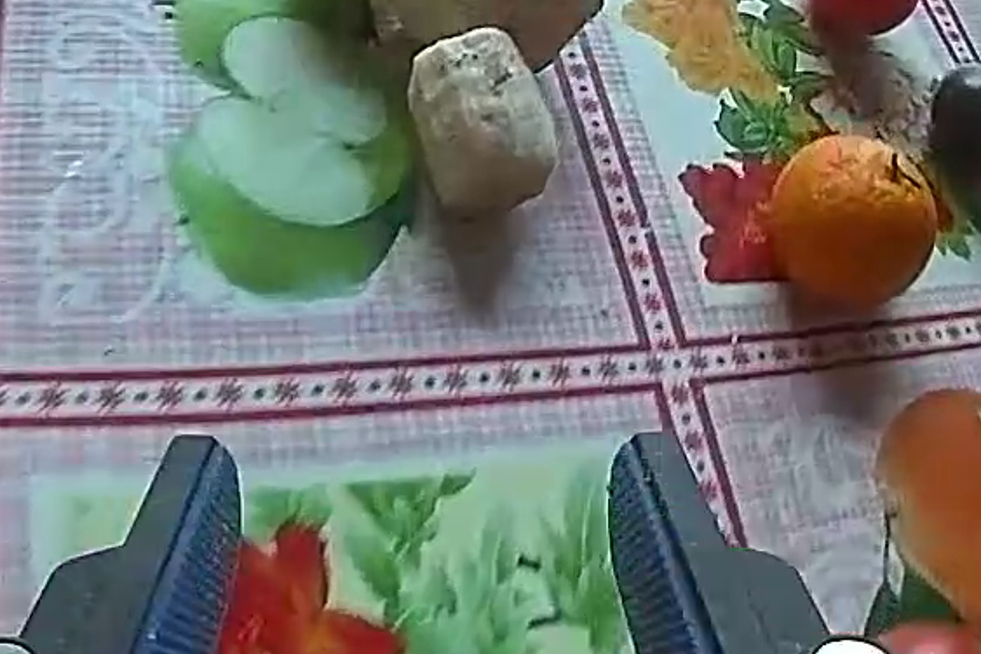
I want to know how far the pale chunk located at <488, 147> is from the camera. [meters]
0.185
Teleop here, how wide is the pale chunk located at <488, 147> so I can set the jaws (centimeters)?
2.4
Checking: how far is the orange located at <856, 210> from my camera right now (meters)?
0.191
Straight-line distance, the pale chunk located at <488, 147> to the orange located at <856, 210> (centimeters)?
7.1
